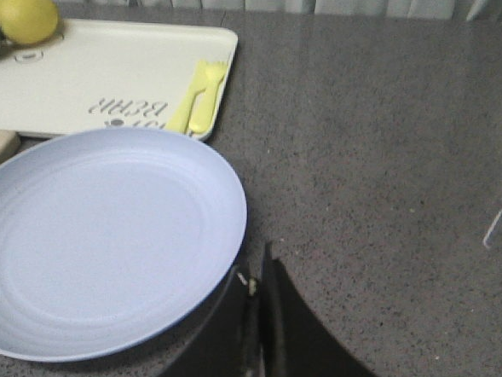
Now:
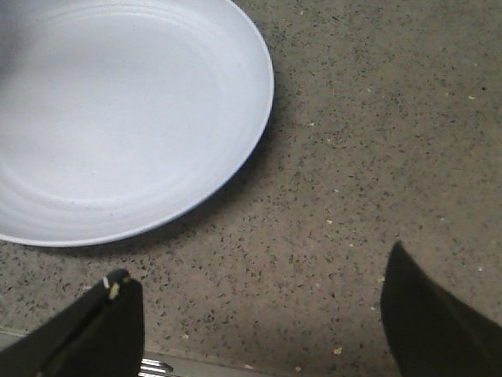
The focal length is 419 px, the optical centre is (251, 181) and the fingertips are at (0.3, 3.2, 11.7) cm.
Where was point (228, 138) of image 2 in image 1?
[211, 255]
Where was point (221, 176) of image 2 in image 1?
[205, 289]
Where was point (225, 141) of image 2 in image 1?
[208, 258]
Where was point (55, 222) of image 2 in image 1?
[61, 340]
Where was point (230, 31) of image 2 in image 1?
[210, 169]
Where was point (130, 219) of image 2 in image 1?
[127, 333]
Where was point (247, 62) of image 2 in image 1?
[224, 192]
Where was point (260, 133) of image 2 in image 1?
[237, 249]
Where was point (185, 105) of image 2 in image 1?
[173, 231]
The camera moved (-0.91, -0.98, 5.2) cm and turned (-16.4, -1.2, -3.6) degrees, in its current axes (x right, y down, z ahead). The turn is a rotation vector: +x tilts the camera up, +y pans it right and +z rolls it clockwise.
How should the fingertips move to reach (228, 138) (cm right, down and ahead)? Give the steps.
In image 1: (211, 255)
Lens distortion: small
With the camera's turn undone = (211, 255) rotated by (16.4, 1.2, 3.6) degrees = (219, 132)
Disparity in x = 219 - 228 = -9 px, too small to triangulate
Depth by eye ≈ 26.9 cm
Right of the camera = (x - centre x) × depth / focal length = (228 - 251) × 26.9 / 419 = -1.5 cm
Down from the camera = (y - centre y) × depth / focal length = (138 - 181) × 26.9 / 419 = -2.8 cm
Offset = (right, down, depth) - fingertips = (-1.5, -2.8, 26.9) - (0.3, 3.2, 11.7) = (-1.8, -6.0, 15.2) cm
Between the fingers? no
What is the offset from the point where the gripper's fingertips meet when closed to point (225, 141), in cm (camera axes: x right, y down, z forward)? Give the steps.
In image 1: (208, 258)
Lens distortion: small
With the camera's turn undone = (208, 258) rotated by (16.4, 1.2, 3.6) degrees = (216, 135)
Disparity in x = 216 - 225 = -9 px, too small to triangulate
Depth by eye ≈ 26.9 cm
Right of the camera = (x - centre x) × depth / focal length = (225 - 251) × 26.9 / 419 = -1.7 cm
Down from the camera = (y - centre y) × depth / focal length = (141 - 181) × 26.9 / 419 = -2.6 cm
Offset = (right, down, depth) - fingertips = (-1.7, -2.6, 26.9) - (0.3, 3.2, 11.7) = (-2.0, -5.8, 15.2) cm
Between the fingers? no
